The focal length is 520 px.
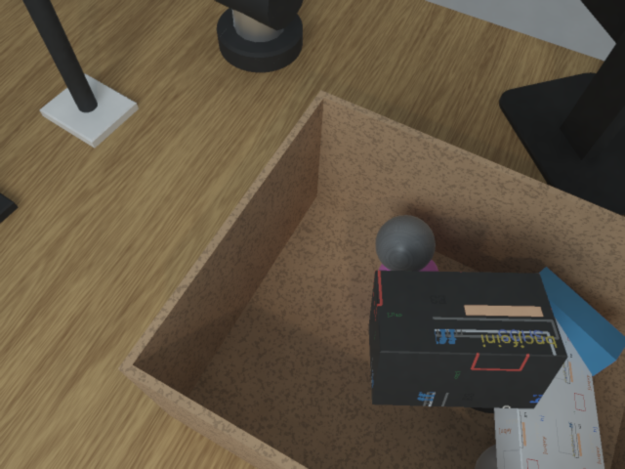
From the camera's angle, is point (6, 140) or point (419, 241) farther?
point (6, 140)

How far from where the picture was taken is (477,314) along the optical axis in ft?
1.18

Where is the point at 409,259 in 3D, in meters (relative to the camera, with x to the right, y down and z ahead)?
(0.088, 0.023, 0.476)

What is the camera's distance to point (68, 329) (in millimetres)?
547

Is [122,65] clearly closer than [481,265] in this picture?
No

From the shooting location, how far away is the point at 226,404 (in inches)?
20.17

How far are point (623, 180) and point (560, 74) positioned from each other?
19.4cm

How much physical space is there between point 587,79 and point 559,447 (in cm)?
53.7

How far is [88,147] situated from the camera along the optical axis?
26.11 inches

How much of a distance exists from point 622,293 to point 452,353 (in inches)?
10.28

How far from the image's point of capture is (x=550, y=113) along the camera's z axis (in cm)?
70.2

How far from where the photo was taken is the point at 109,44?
2.474 feet

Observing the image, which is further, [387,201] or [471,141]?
[471,141]

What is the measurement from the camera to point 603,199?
637mm

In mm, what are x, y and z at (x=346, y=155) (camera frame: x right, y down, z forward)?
(35, -82, 543)

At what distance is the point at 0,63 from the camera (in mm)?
729

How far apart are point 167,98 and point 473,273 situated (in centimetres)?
49.8

